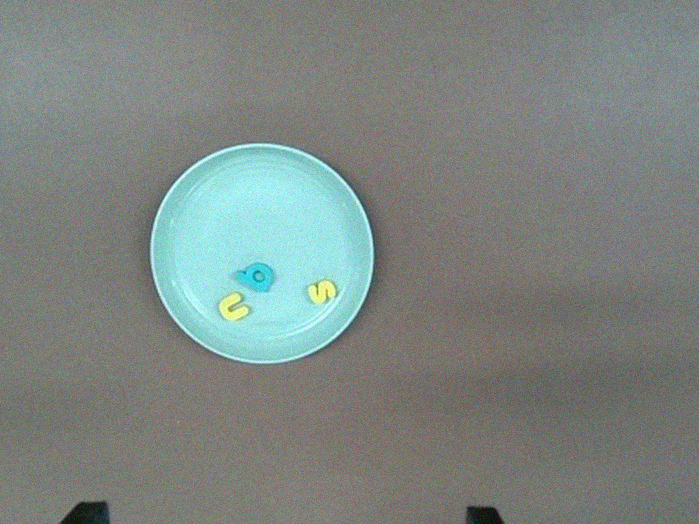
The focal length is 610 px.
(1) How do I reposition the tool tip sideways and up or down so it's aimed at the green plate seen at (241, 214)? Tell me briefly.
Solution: The move is 69 millimetres to the left and 92 millimetres up.
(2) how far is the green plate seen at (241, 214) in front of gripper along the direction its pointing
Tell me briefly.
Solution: Around 400 millimetres to go.
